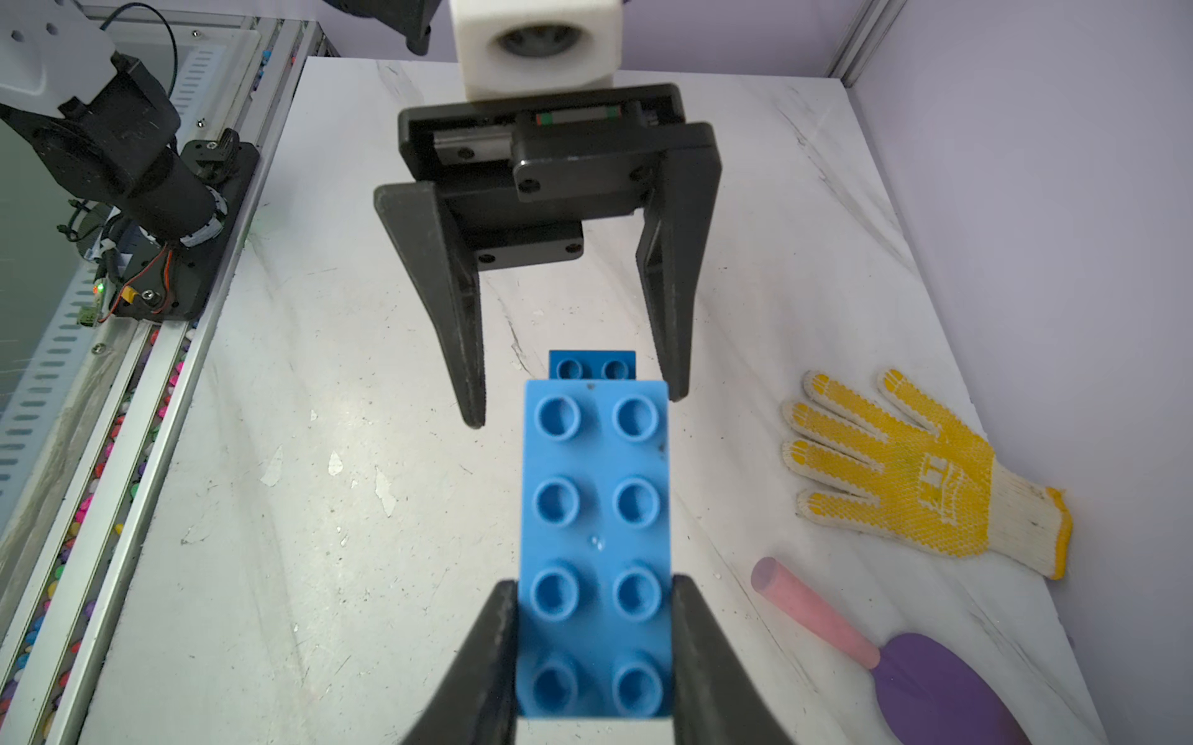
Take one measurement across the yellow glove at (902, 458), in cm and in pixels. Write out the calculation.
Physical size: about 22.6 cm
Edge pixels: (796, 431), (1061, 498)
Size in the image = sqrt((1061 - 796)^2 + (498 - 431)^2) = 273 px
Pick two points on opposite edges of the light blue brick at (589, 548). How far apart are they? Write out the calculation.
Physical size: about 3.1 cm
Edge pixels: (521, 548), (670, 548)
Size in the image = 670 - 521 = 149 px
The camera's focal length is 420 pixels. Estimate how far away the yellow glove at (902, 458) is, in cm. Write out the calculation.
Depth = focal length * physical size / size in the image = 420 * 22.6 / 273 = 34.8 cm
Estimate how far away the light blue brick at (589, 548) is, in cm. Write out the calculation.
Depth = focal length * physical size / size in the image = 420 * 3.1 / 149 = 8.7 cm
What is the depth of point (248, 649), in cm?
28.9
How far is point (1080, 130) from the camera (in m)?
0.34
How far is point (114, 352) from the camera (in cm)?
36.0
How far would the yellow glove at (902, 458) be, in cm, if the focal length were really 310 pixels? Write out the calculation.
Depth = focal length * physical size / size in the image = 310 * 22.6 / 273 = 25.7 cm
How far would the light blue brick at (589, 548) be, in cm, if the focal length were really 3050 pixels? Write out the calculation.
Depth = focal length * physical size / size in the image = 3050 * 3.1 / 149 = 63.5 cm
